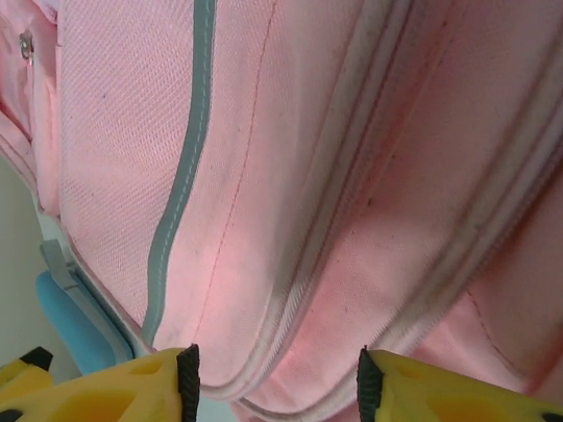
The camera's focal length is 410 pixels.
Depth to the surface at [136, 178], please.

0.167 m

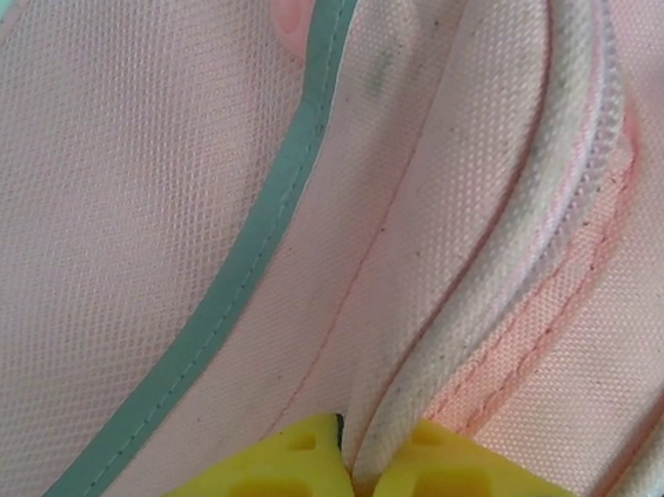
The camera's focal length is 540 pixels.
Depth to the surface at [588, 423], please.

0.089 m

